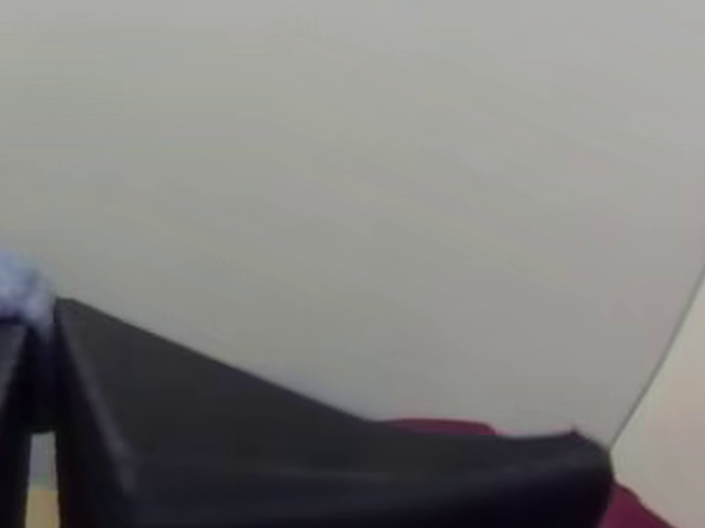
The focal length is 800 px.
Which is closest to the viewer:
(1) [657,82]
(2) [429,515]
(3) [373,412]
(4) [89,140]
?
(2) [429,515]

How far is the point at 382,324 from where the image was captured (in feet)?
2.089

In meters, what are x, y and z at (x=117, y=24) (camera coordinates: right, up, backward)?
(-0.144, 0.150, -0.467)

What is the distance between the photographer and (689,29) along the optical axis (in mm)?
606

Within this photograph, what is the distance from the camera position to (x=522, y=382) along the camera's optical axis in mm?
719

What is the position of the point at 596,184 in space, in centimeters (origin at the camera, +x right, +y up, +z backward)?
(20.6, 5.5, -64.2)

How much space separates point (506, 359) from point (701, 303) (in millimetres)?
229

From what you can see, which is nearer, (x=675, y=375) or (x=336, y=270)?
(x=336, y=270)

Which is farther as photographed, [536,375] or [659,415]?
[659,415]

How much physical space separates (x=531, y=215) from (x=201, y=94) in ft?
0.936

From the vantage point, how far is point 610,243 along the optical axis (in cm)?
67.7

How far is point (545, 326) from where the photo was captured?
69.6cm

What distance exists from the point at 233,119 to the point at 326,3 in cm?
9.9

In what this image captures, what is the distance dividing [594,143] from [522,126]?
0.075 m

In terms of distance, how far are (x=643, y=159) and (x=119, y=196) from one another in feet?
1.410

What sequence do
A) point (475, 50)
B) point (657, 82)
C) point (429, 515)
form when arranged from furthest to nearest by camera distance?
1. point (657, 82)
2. point (475, 50)
3. point (429, 515)

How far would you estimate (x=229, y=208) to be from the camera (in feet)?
1.804

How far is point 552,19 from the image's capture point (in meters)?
0.561

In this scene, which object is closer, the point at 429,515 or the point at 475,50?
the point at 429,515

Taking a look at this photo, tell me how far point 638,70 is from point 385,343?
0.966ft

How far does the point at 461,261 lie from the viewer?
2.074 ft

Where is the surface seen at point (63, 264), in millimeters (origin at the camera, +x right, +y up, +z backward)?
(-200, -2, -533)

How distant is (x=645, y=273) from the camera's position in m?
0.709
